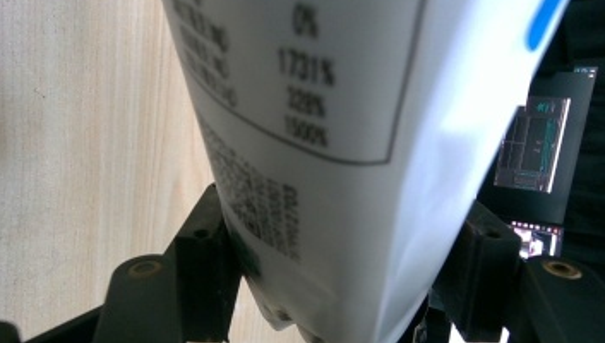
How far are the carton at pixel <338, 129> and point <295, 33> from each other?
1.2 centimeters
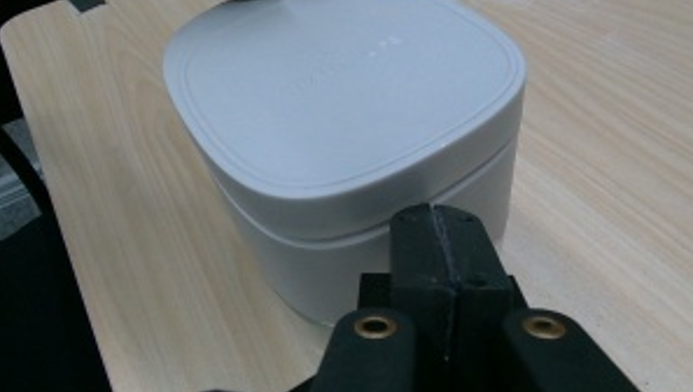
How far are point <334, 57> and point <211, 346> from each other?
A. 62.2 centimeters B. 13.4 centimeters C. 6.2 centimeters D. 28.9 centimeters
B.
